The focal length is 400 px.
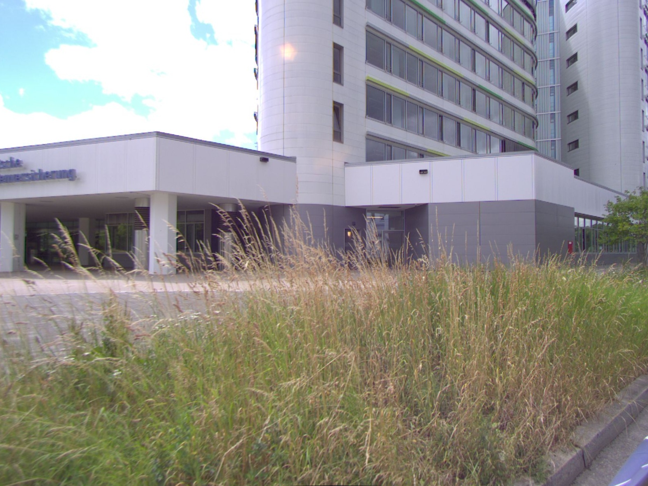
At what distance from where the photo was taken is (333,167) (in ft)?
74.0

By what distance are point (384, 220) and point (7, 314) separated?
974 inches

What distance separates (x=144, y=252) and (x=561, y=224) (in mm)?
21716

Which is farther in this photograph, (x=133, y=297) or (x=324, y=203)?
(x=324, y=203)

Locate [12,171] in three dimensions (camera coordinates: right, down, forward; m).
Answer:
(-15.17, -3.38, 20.07)

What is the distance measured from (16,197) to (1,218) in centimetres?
265

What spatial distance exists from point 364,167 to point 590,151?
3470cm

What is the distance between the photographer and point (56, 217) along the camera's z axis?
31347mm

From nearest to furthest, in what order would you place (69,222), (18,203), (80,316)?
1. (80,316)
2. (18,203)
3. (69,222)

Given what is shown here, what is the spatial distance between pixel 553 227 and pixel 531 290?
19.5m

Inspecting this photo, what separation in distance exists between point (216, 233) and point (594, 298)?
75.8 ft

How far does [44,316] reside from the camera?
6.93 meters

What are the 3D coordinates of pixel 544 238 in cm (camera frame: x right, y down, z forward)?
(1127, -22, 2018)

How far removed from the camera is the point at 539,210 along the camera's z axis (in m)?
19.8

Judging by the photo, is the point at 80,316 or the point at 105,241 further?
the point at 105,241

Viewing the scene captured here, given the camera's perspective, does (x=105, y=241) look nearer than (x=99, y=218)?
Yes

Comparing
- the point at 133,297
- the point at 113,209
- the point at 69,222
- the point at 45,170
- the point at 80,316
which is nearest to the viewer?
the point at 80,316

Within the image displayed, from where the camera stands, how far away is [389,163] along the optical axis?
2228 cm

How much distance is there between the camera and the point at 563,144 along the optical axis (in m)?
48.5

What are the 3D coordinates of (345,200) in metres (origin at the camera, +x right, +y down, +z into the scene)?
(1.24, -2.37, 23.06)

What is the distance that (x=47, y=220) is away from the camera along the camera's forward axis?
34.7m

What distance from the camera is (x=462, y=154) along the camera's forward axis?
2096 cm

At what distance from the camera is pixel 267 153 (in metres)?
20.7
